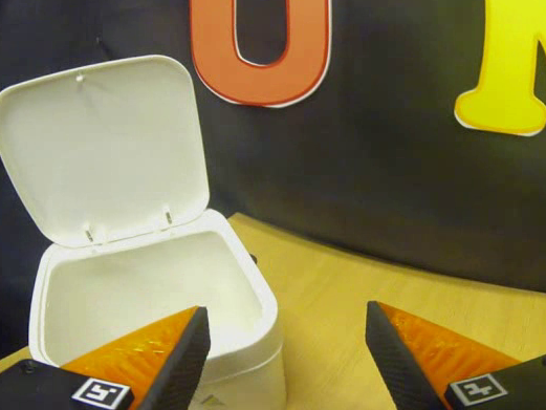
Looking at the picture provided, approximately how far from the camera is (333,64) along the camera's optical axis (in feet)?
1.456

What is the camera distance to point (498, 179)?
1.250 feet

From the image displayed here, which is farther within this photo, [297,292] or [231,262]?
[297,292]

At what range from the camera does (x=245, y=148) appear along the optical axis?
2.098ft

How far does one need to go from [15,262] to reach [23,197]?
0.761 m

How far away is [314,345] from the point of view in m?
0.495

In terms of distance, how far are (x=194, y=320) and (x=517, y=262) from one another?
0.521 metres

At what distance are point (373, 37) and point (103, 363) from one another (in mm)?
468

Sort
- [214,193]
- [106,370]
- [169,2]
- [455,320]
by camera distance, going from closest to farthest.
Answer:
[106,370] < [455,320] < [169,2] < [214,193]

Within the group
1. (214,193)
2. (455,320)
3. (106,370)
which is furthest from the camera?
(214,193)

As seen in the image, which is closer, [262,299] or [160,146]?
[262,299]

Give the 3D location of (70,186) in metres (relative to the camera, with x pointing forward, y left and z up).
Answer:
(0.298, 0.204, 0.015)

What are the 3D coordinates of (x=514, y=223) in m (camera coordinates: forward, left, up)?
(0.402, -0.347, -0.044)

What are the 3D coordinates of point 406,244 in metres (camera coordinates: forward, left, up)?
(0.549, -0.227, -0.083)

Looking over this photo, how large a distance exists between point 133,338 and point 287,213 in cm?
55.7

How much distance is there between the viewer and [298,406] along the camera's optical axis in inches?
15.71

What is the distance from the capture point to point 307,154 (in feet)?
1.821

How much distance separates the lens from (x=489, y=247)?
45.3 centimetres

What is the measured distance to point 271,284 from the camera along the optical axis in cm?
62.7

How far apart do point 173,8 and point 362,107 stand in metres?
0.457

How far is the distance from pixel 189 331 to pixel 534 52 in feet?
1.436

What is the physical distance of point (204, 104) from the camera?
64.4 cm

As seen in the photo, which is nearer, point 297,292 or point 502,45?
point 502,45
